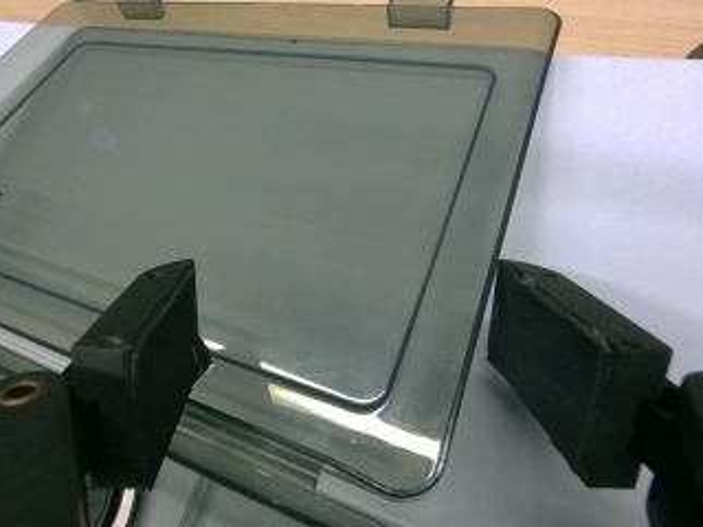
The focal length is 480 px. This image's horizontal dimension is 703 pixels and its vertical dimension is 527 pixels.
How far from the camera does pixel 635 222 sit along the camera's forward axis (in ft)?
0.40

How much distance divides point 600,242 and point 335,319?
0.07 metres

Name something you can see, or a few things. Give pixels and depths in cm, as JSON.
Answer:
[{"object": "lid", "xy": [216, 185], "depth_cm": 15.0}]

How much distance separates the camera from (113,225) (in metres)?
0.15

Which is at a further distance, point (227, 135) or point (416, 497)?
point (227, 135)

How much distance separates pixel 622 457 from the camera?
0.07 metres

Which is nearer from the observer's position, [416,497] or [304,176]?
[416,497]

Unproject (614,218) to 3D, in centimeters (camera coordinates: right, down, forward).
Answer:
(6.4, -1.1, 12.4)

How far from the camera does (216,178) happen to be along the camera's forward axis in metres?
0.15

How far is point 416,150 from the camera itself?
0.14 m

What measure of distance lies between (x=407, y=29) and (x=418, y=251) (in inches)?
3.23

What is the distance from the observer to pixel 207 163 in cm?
15.5

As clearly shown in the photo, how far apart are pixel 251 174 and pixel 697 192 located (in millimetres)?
118

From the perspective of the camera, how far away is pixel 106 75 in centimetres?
18.5

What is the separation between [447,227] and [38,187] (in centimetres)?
14.5

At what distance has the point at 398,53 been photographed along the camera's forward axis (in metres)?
0.16

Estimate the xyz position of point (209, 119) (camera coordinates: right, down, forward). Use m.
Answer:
(-0.050, -0.050, 0.163)

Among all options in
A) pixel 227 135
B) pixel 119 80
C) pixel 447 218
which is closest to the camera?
pixel 447 218
